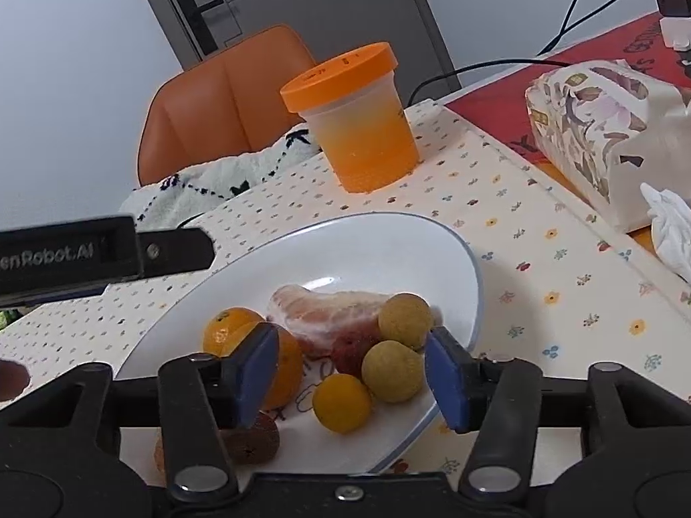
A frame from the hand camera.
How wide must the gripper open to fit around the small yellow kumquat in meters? Around 0.026 metres
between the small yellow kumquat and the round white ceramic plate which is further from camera The round white ceramic plate
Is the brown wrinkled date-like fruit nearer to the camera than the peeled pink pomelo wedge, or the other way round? The brown wrinkled date-like fruit
